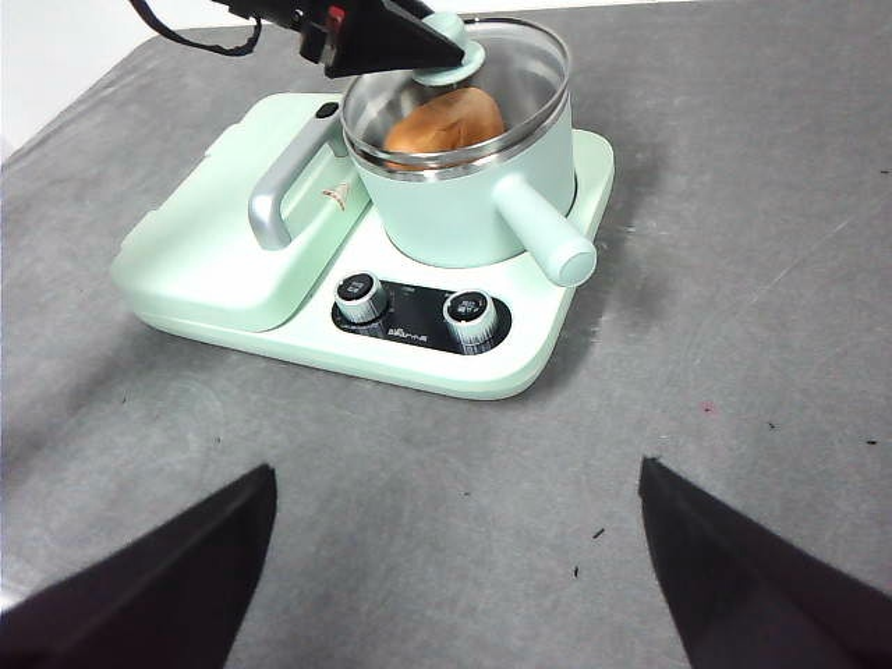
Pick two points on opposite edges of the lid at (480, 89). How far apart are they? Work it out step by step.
Real size ≈ 15.4 cm
Opposite edges: (355, 153), (564, 47)
Apparent size = √((564 - 355)² + (153 - 47)²) = 234 px
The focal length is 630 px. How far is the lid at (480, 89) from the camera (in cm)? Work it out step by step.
Depth = focal length · real size / apparent size = 630 · 15.4 / 234 = 41.5 cm
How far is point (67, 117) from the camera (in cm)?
90.0
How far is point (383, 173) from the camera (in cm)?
40.1
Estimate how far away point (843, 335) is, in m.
0.41
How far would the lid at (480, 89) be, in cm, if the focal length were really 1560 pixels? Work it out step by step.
Depth = focal length · real size / apparent size = 1560 · 15.4 / 234 = 102.7 cm
